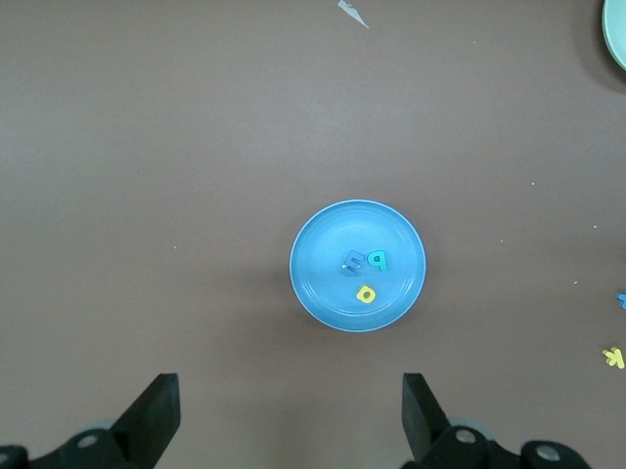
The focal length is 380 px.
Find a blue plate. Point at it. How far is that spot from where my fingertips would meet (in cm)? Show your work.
Where the fingertips would meet: at (292, 381), depth ≈ 16.4 cm
Blue plate: at (357, 264), depth ≈ 56.7 cm
Ahead = object depth − fingertip depth = 56.7 − 16.4 = 40.3 cm
Right of the fingertips ≈ 7.2 cm
Down from the fingertips ≈ -2.4 cm
Distance = √(ahead² + right² + down²) = √(40.3² + 7.2² + (-2.4)²) = 41.0 cm
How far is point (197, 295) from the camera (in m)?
0.595
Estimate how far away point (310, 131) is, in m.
0.550
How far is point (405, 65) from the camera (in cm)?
53.1
